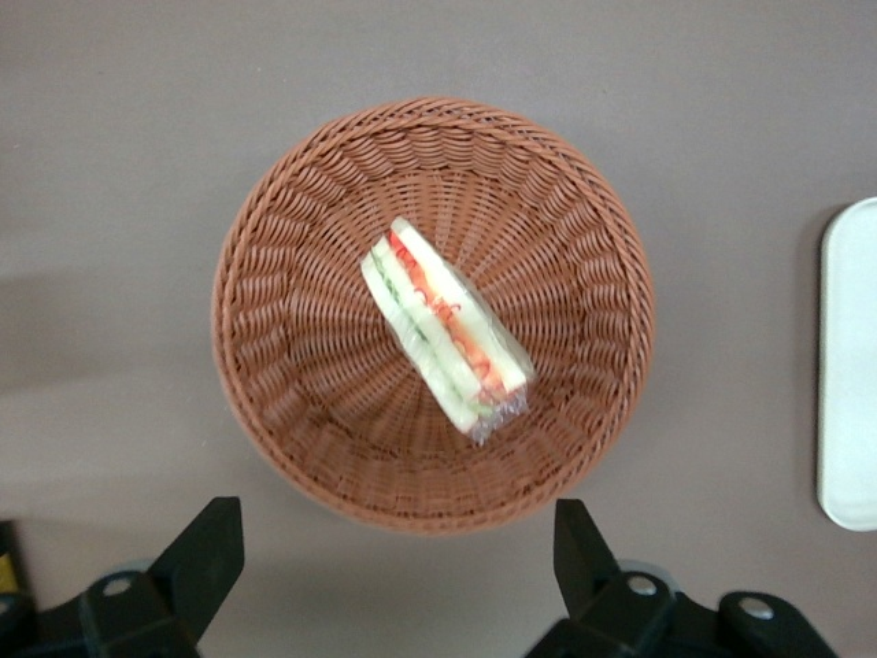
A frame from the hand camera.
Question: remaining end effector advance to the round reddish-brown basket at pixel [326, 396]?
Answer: 24.1cm

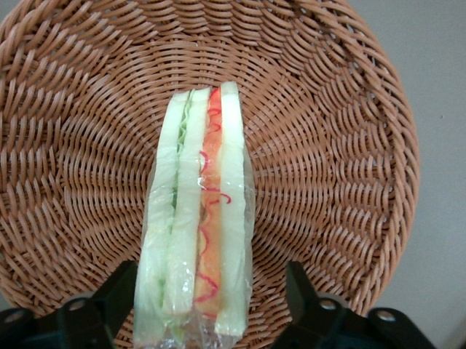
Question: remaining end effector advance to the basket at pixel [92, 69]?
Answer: 6.3cm

